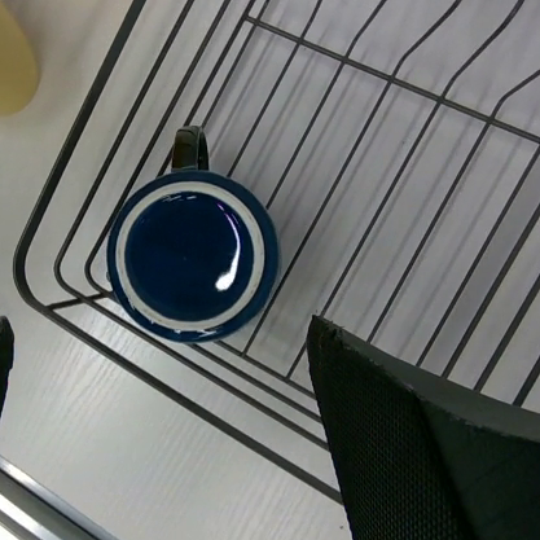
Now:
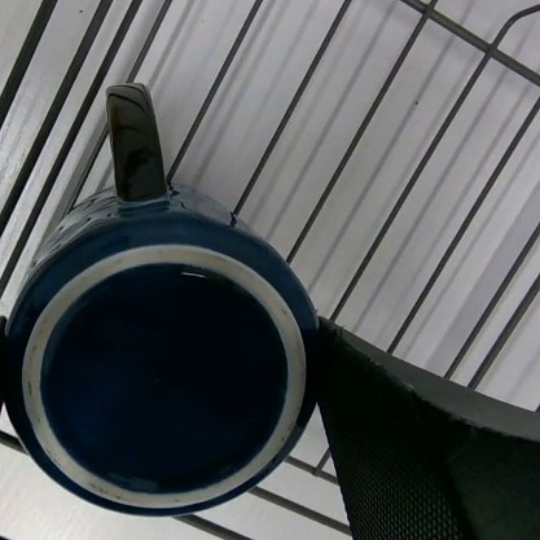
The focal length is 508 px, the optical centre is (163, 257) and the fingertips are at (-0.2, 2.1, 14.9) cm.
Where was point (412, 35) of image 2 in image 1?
[382, 93]
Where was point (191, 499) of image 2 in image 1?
[200, 325]
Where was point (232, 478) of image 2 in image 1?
[223, 315]
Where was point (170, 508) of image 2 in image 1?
[188, 331]
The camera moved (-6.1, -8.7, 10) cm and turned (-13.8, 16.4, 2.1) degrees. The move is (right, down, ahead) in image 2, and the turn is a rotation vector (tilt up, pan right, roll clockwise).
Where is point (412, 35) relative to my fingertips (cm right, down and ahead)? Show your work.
Same point in image 1: (382, 93)
Lens distortion: small
Corrected for the turn = (382, 93) rotated by (13.8, -16.4, -2.1) degrees = (230, -43)
Disparity in x = 230 - 412 = -182 px
Pixels from centre = 230 - 163 = 67 px
Depth = (focal length * move right - pixels from centre * move ahead) / disparity = (508 * (-6.1) - 67 * 10) / (-182) = (-3098.8 - 670) / (-182) = -3768.8 / (-182) = 20.7 cm
Right of the camera ~ 10.3 cm
Down from the camera ~ -9.2 cm
Offset = (right, down, depth) - fingertips = (10.3, -9.2, 20.7) - (-0.2, 2.1, 14.9) = (10.5, -11.3, 5.8) cm
Between the fingers? no
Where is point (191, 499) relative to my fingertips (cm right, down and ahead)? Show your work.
Same point in image 1: (200, 325)
Lens distortion: small
Corrected for the turn = (200, 325) rotated by (13.8, -16.4, -2.1) degrees = (53, 203)
Disparity in y = 203 - 499 = -296 px
Pixels from centre = 203 - 257 = -54 px
Depth = (focal length * move down - pixels from centre * move ahead) / disparity = (508 * (-8.7) - (-54) * 10) / (-296) = (-4419.6 - (-540)) / (-296) = -3879.6 / (-296) = 13.1 cm
Right of the camera = (x - centre x) * depth / focal length = (191 - 163) * 13.1 / 508 = 0.7 cm
Down from the camera = (y - centre y) * depth / focal length = (499 - 257) * 13.1 / 508 = 6.2 cm
Offset = (right, down, depth) - fingertips = (0.7, 6.2, 13.1) - (-0.2, 2.1, 14.9) = (0.9, 4.1, -1.8) cm
Between the fingers? maybe
